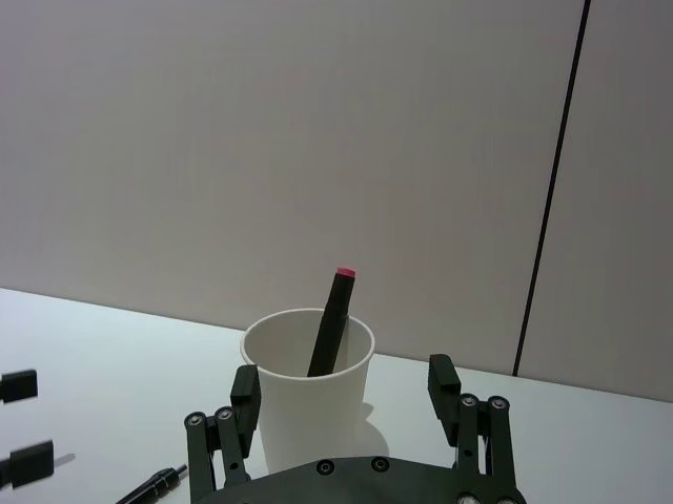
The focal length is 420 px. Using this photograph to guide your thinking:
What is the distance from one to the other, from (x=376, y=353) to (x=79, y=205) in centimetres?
39.1

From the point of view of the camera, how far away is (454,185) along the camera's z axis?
14.32 inches

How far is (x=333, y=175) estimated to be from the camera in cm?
39.3

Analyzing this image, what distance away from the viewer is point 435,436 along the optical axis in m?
0.340

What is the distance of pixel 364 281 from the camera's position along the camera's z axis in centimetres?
42.4

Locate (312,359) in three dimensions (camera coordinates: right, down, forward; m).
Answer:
(-0.014, 0.075, 0.289)

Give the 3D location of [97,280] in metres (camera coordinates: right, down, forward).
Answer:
(-0.303, 0.037, 0.529)

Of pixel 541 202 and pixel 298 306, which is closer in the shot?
pixel 541 202

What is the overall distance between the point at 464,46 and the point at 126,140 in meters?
0.349

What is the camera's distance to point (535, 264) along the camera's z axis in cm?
36.9

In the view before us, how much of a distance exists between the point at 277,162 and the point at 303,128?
43 millimetres

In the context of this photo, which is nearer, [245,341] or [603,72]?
[245,341]

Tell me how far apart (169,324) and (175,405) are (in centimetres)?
14.2

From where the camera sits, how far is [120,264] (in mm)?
509

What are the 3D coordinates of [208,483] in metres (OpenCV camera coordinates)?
(-0.034, 0.064, 0.113)

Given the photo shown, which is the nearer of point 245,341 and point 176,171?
point 245,341

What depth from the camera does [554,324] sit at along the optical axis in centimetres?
38.3

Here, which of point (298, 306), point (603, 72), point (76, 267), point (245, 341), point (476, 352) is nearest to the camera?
point (245, 341)

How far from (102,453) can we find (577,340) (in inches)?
16.56

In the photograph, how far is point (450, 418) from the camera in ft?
0.452

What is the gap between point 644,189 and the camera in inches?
12.68

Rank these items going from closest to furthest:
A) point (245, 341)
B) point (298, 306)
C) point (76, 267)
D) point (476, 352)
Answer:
1. point (245, 341)
2. point (476, 352)
3. point (298, 306)
4. point (76, 267)

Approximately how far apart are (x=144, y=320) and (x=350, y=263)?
0.268 meters
